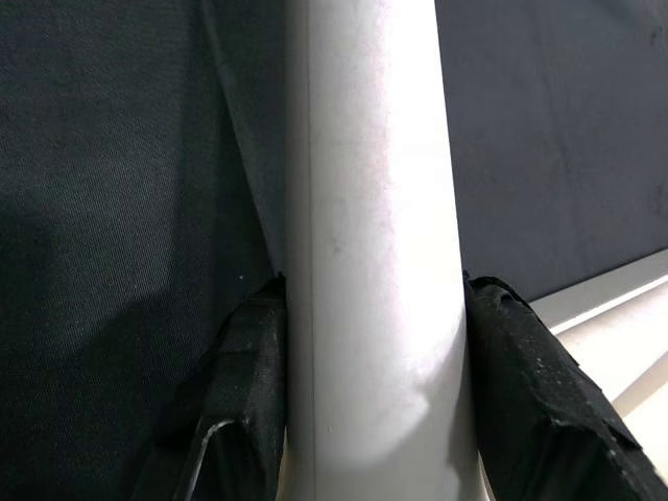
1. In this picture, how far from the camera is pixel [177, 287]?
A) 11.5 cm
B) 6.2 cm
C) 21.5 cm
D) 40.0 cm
A) 11.5 cm
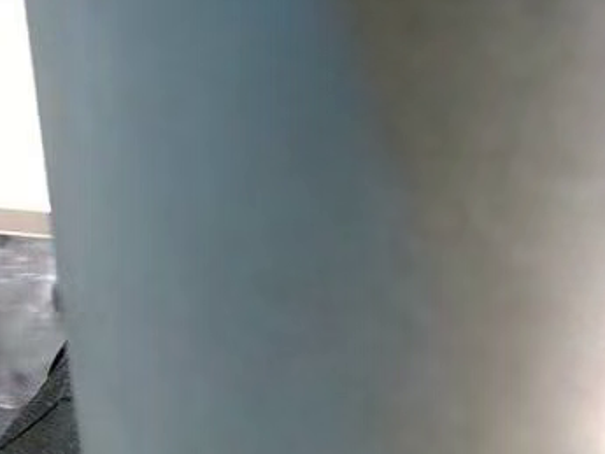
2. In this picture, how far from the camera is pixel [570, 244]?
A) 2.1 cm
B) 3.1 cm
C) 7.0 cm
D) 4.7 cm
D) 4.7 cm
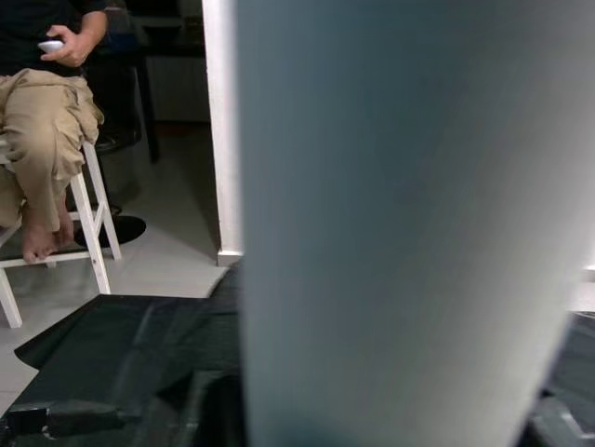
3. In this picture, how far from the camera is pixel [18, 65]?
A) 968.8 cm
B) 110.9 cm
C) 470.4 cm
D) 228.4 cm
B) 110.9 cm
